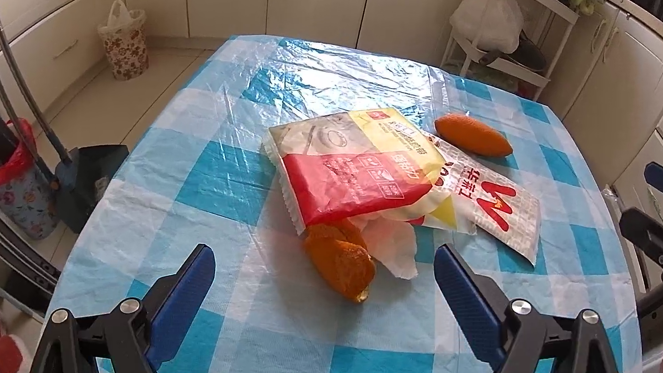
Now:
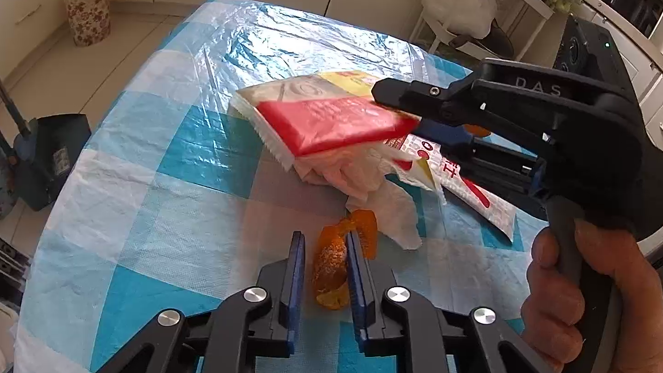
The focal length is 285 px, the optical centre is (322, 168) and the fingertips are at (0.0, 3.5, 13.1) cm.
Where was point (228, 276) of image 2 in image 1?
[230, 295]
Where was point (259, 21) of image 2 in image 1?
[278, 56]
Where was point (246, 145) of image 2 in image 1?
[258, 176]
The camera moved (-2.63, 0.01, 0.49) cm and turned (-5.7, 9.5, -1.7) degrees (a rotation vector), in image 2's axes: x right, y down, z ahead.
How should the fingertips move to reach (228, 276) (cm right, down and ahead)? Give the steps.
Same point in image 1: (230, 295)
Lens distortion: too large to triangulate
Depth ≈ 12.2 cm
Right of the camera ≈ -4.4 cm
Down from the camera ≈ 5.1 cm
Offset = (right, down, depth) - fingertips = (-4.4, 5.1, 12.2) - (0.0, 3.5, 13.1) = (-4.4, 1.6, -0.9) cm
Would the fingertips close on that exact spot? maybe
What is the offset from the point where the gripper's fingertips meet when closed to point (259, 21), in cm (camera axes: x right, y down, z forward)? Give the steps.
Same point in image 1: (278, 56)
Lens distortion: too large to triangulate
Depth ≈ 26.6 cm
Right of the camera ≈ -6.6 cm
Down from the camera ≈ -15.5 cm
Offset = (right, down, depth) - fingertips = (-6.6, -15.5, 26.6) - (0.0, 3.5, 13.1) = (-6.6, -19.0, 13.5) cm
Would the fingertips close on that exact spot? no
